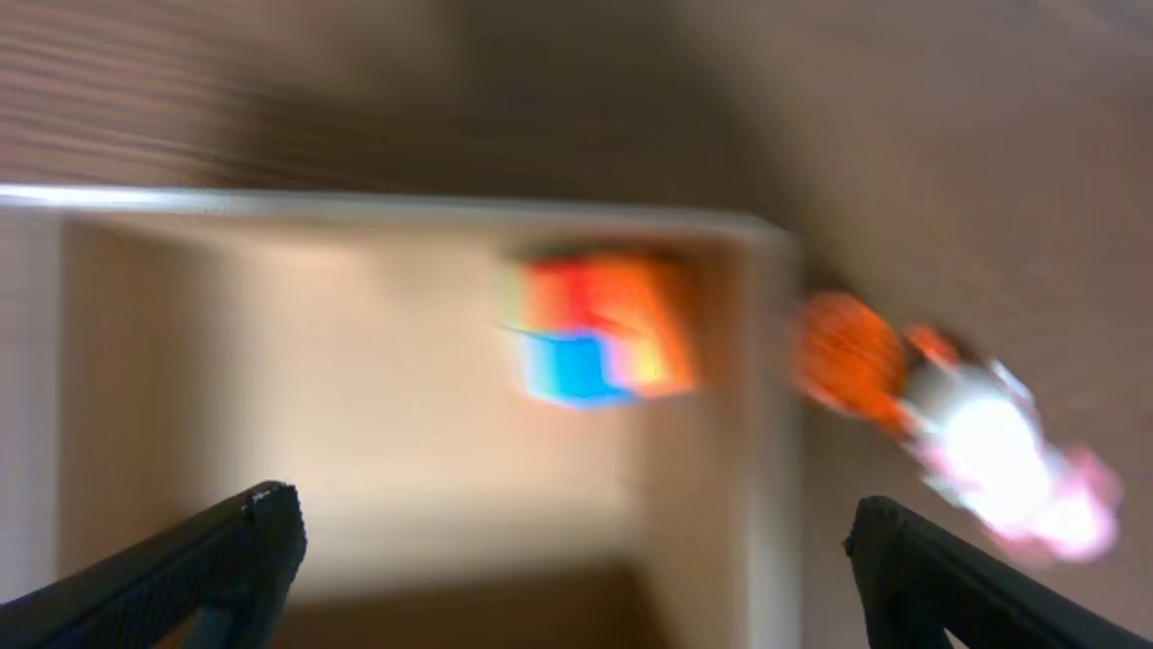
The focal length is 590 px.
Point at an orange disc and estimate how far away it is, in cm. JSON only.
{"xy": [851, 354], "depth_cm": 27.7}
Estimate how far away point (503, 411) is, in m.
0.249
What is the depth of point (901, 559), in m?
0.082
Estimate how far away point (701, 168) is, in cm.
27.6
